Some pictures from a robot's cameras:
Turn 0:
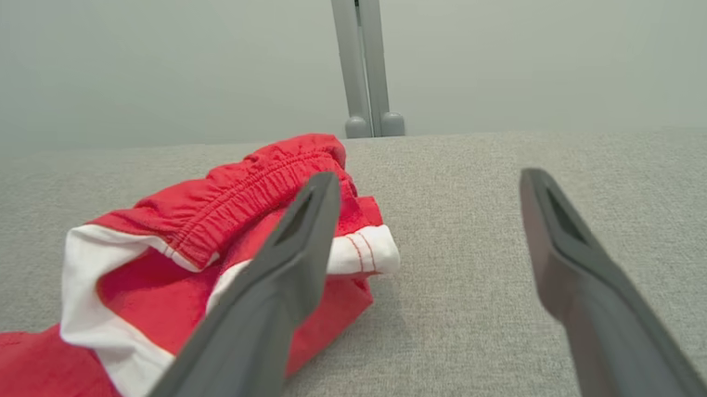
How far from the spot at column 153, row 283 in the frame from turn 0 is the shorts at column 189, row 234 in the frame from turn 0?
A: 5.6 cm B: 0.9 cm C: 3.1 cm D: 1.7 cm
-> C: 3.1 cm
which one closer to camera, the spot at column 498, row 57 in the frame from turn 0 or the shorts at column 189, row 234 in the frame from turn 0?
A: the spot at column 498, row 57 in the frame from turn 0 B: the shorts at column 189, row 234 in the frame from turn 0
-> B: the shorts at column 189, row 234 in the frame from turn 0
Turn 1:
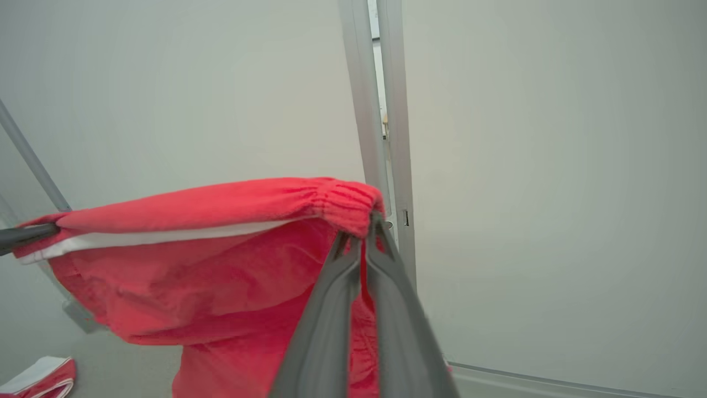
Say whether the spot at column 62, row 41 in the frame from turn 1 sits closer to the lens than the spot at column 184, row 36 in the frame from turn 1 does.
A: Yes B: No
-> B: No
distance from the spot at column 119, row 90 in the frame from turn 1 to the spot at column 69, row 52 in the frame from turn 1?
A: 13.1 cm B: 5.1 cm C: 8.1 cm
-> A: 13.1 cm
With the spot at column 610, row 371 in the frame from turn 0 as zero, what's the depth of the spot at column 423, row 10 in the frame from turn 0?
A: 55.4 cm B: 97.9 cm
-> A: 55.4 cm
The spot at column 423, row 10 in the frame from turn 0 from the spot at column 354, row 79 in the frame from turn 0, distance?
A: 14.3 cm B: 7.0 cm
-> A: 14.3 cm
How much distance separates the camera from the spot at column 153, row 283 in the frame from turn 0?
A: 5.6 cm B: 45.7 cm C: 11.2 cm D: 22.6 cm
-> D: 22.6 cm
